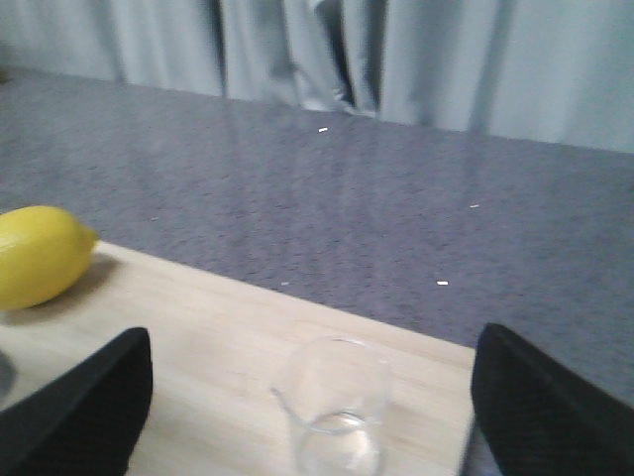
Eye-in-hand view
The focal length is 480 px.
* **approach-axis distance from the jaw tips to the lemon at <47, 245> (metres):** 0.20
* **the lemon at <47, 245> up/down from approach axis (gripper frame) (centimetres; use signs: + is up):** -5
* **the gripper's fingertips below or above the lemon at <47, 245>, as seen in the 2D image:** below
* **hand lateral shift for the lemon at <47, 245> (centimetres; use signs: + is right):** -18
